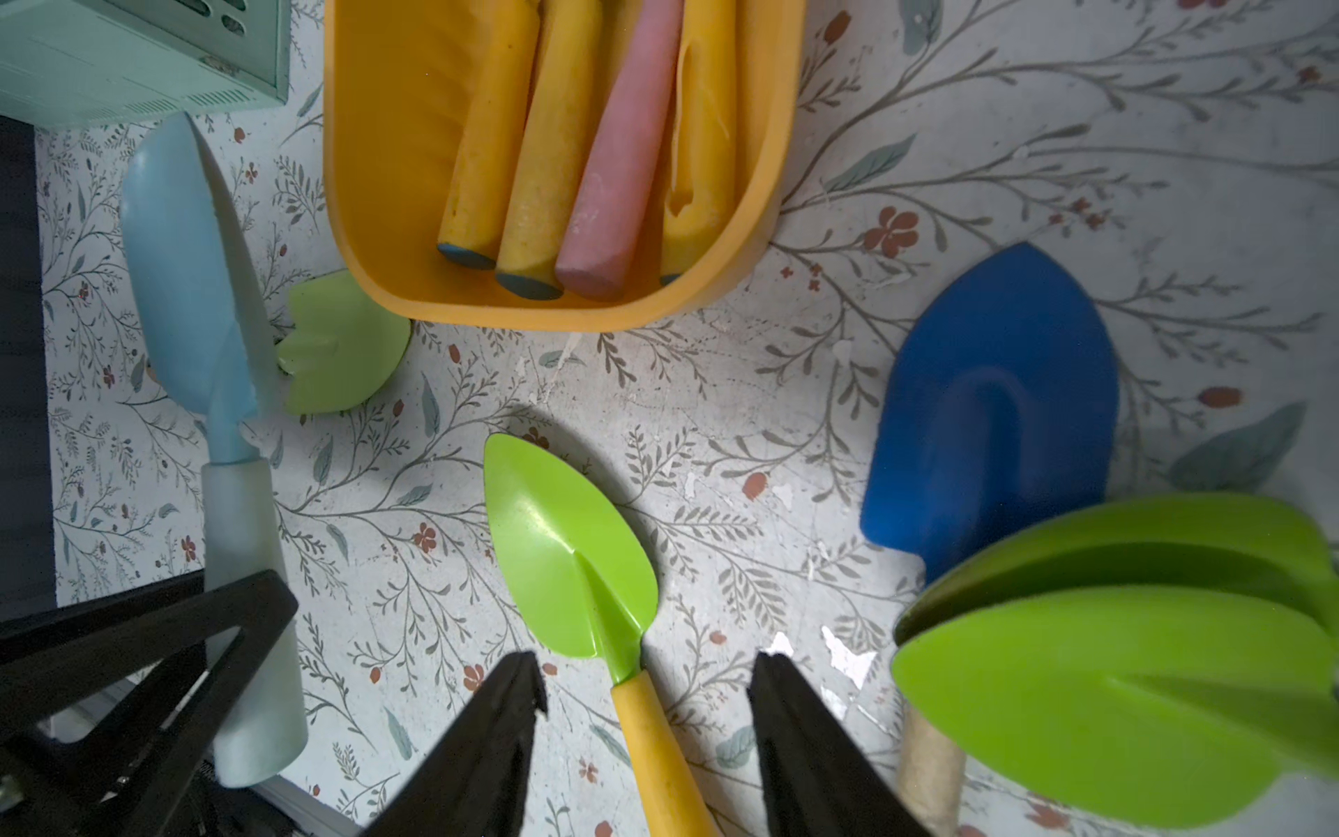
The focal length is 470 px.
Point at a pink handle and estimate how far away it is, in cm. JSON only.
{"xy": [602, 228], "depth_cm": 15.7}
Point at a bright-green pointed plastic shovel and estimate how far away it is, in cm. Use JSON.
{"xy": [569, 550], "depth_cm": 21.4}
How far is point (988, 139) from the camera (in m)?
0.15
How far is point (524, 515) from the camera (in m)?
0.21
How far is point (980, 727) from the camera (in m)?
0.13
